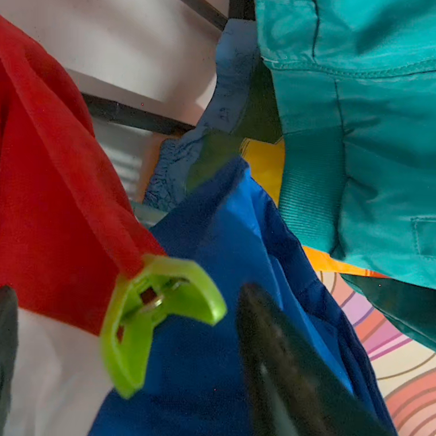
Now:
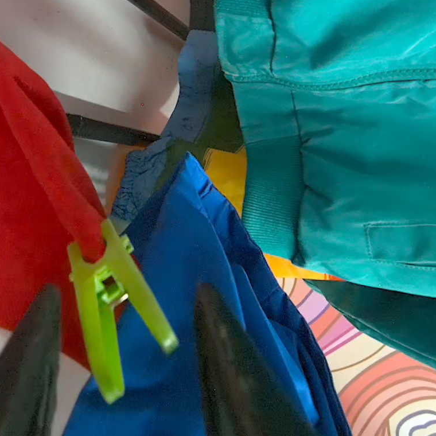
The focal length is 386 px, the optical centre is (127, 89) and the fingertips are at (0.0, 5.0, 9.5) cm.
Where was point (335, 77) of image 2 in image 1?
[382, 64]
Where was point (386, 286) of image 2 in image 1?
[435, 285]
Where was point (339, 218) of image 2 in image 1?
[384, 210]
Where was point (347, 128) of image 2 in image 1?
[395, 119]
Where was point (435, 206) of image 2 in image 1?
out of view
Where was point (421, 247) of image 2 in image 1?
out of view
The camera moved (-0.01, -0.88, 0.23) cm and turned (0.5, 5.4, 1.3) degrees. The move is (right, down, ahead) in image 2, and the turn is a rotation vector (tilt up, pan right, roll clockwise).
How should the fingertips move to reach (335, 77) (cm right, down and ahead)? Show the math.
Match in image 1: (382, 64)
Lens distortion: small
Without the rotation = (382, 64) rotated by (-0.5, -5.4, -1.3) degrees = (332, 64)
Shift in y = 64 − 77 = -13 px
Pixels from centre = 64 − 89 = -25 px
Depth = (focal length × move down − pixels from centre × move ahead) ÷ shift = (386 × (-0.88) − (-25) × 0.23) ÷ (-13) = (-339.68 − (-5.75)) ÷ (-13) = -333.93 ÷ (-13) = 25.7 cm
Right of the camera = (x − centre x) × depth ÷ focal length = (335 − 127) × 25.7 ÷ 386 = 13.8 cm
Down from the camera = (y − centre y) × depth ÷ focal length = (77 − 89) × 25.7 ÷ 386 = -0.8 cm
From the fingertips = (right, down, depth) − fingertips = (13.8, -0.8, 25.7) − (0.0, 5.0, 9.5) = (13.8, -5.8, 16.2) cm
If I closed now, would that point be between the fingertips? no
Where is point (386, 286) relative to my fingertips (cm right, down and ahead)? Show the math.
Match in image 1: (435, 285)
Lens distortion: small
Without the rotation = (435, 285) rotated by (-0.5, -5.4, -1.3) degrees = (385, 270)
Shift in y = 270 − 286 = -16 px
Pixels from centre = 270 − 89 = 181 px
Depth = (focal length × move down − pixels from centre × move ahead) ÷ shift = (386 × (-0.88) − 181 × 0.23) ÷ (-16) = (-339.68 − 41.63) ÷ (-16) = -381.31 ÷ (-16) = 23.8 cm
Right of the camera ≈ 16.0 cm
Down from the camera ≈ 11.5 cm
From the fingertips = (right, down, depth) − fingertips = (16.0, 11.5, 23.8) − (0.0, 5.0, 9.5) = (16.0, 6.5, 14.3) cm
If I closed now, would that point be between the fingertips? no
